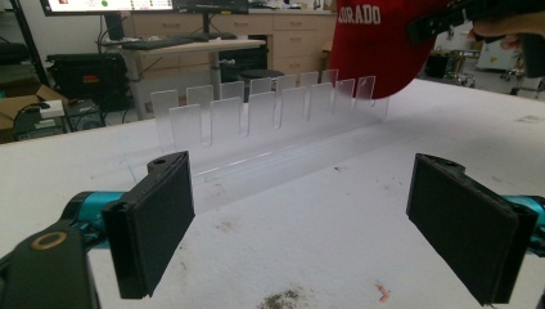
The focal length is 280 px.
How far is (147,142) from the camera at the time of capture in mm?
337

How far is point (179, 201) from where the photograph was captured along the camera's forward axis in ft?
0.289

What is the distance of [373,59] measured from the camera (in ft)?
1.169

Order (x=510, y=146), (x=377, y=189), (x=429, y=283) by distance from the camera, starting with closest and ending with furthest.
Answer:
(x=429, y=283) → (x=377, y=189) → (x=510, y=146)

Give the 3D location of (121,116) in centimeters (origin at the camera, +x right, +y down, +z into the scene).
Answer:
(-128.1, -32.3, 235.2)

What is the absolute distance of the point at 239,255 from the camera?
17.9 cm

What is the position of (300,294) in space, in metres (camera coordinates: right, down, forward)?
(0.015, 0.077, 0.154)

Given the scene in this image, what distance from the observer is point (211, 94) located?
29.3 cm

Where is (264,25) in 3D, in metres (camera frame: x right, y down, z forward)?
(-0.085, -1.285, 2.763)

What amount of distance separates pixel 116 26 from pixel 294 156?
1.653m

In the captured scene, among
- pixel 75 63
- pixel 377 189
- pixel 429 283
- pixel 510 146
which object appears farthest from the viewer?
pixel 75 63

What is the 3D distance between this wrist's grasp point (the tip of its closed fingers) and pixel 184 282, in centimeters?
10.2

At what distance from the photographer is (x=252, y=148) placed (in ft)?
0.955

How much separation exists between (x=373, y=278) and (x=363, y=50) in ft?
0.959

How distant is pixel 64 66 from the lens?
2.192 meters

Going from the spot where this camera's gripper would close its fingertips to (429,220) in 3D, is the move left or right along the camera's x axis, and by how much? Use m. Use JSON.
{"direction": "right", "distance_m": 0.041}

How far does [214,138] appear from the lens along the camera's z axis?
0.854ft

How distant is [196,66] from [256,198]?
96.65 inches

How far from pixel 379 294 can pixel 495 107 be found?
473 millimetres

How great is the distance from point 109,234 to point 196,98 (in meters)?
0.244

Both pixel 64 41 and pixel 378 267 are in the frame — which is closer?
pixel 378 267

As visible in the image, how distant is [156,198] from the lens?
0.073 m

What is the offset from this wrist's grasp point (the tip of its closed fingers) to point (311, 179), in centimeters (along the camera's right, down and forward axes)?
(2.7, 1.6, 14.8)

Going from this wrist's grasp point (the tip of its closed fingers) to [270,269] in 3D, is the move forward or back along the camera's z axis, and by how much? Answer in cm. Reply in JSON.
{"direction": "forward", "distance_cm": 5.6}

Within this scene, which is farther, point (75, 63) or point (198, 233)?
point (75, 63)

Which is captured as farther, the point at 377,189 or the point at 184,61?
the point at 184,61

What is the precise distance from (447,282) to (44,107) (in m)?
1.730
